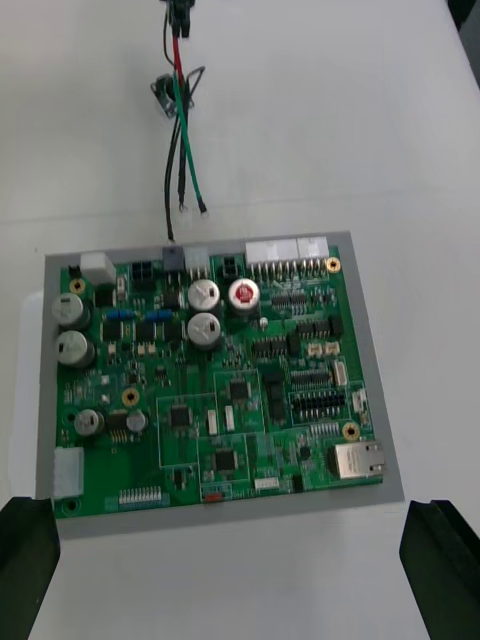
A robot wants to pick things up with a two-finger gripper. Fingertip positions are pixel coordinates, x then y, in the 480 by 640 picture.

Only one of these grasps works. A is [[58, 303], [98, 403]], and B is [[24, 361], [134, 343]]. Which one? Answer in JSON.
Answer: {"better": "B", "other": "blocked"}

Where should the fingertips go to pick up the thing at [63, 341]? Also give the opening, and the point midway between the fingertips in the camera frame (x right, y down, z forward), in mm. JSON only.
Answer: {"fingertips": [[45, 354], [113, 350]], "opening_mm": 38, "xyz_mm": [-87, 18, 220]}

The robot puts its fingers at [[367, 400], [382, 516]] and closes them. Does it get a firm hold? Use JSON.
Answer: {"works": true}

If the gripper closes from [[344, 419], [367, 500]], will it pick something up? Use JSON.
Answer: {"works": true}

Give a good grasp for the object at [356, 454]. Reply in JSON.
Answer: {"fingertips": [[350, 419], [360, 497]]}

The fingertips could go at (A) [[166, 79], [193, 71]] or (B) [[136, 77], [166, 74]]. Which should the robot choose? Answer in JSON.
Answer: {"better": "A", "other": "misses"}

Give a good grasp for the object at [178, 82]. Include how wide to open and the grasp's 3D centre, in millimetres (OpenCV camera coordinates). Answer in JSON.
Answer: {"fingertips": [[162, 80], [196, 74]], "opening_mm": 25, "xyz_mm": [-41, -182, 291]}

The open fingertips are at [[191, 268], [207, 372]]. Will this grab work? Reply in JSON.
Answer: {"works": true}

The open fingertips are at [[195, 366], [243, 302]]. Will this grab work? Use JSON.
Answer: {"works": false, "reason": "blocked"}

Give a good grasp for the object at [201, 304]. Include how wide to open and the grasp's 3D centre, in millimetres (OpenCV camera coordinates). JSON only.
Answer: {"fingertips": [[202, 372], [210, 266]], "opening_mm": 64, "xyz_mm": [-16, -2, 227]}

